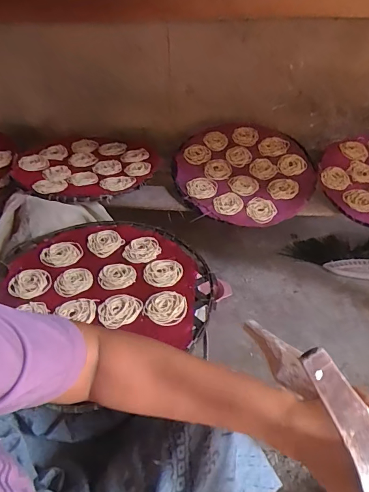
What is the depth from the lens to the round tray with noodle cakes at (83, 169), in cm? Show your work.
Opposite edges: (11, 169), (155, 169)
True span parallel to the image plane ≈ 35.6 cm
Apparent span = 155 - 11 = 144 px
Focal length ≈ 390 px
Depth = focal length × true span / apparent span = 390 × 35.6 / 144 = 96.4 cm
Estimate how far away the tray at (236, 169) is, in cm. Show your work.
Opposite edges: (173, 176), (317, 177)
True span parallel to the image plane ≈ 36.5 cm
Apparent span = √((317 - 173)² + (177 - 176)²) = 144 px
Depth = focal length × true span / apparent span = 390 × 36.5 / 144 = 98.9 cm
